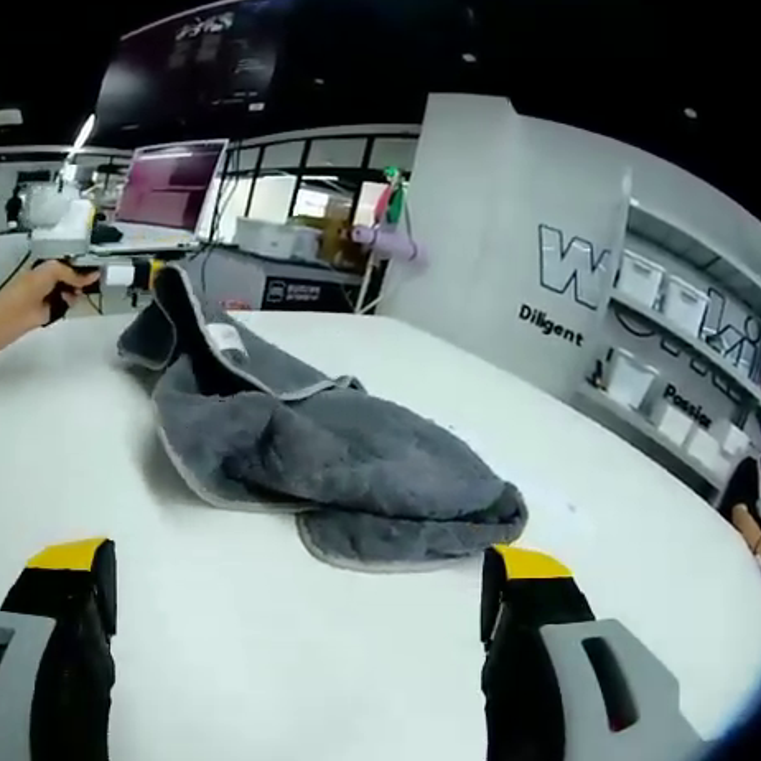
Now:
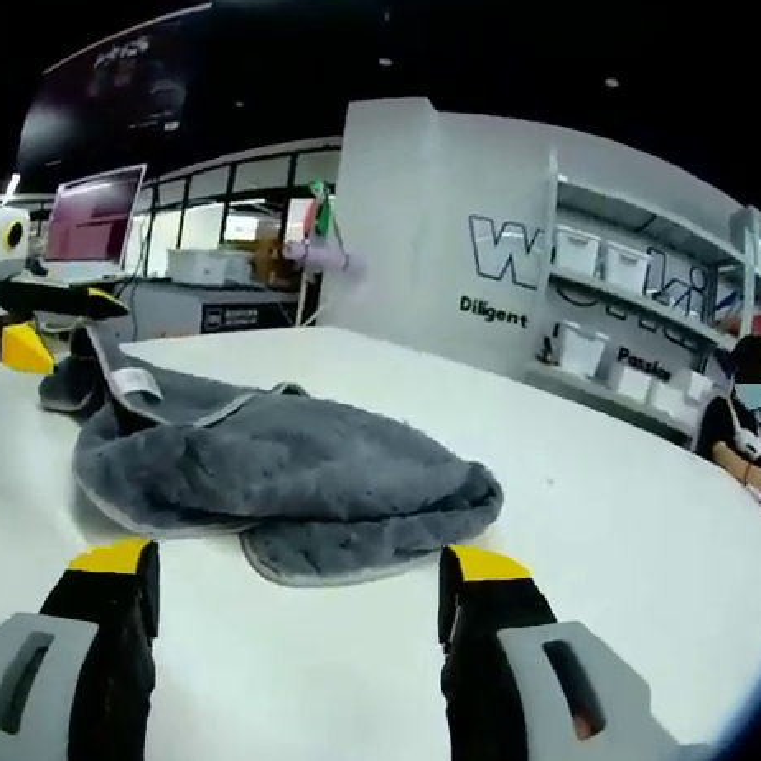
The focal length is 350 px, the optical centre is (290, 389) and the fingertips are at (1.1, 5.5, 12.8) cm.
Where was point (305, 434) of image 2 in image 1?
[364, 430]
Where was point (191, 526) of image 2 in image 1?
[255, 501]
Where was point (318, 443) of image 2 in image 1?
[374, 441]
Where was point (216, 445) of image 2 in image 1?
[287, 426]
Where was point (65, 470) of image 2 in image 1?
[138, 427]
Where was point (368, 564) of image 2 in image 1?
[403, 558]
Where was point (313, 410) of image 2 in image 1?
[373, 409]
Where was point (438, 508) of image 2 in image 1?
[470, 519]
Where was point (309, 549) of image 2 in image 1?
[355, 537]
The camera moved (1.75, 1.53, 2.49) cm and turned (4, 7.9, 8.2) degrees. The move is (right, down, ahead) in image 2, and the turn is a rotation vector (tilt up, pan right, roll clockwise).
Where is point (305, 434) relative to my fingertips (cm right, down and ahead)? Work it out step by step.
Same point in image 1: (364, 430)
Lens distortion: too large to triangulate
Depth ≈ 26.0 cm
Right of the camera = (x − centre x) × depth / focal length = (305 − 290) × 26.0 / 350 = 1.1 cm
Down from the camera = (y − centre y) × depth / focal length = (434 − 389) × 26.0 / 350 = 3.3 cm
Offset = (right, down, depth) − fingertips = (1.1, 3.3, 26.0) − (1.1, 5.5, 12.8) = (0.0, -2.2, 13.2) cm
Between the fingers? no
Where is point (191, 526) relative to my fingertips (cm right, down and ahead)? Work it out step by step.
Same point in image 1: (255, 501)
Lens distortion: too large to triangulate
Depth ≈ 20.3 cm
Right of the camera ≈ -6.3 cm
Down from the camera ≈ 8.7 cm
Offset = (right, down, depth) − fingertips = (-6.3, 8.7, 20.3) − (1.1, 5.5, 12.8) = (-7.4, 3.2, 7.5) cm
Between the fingers? no
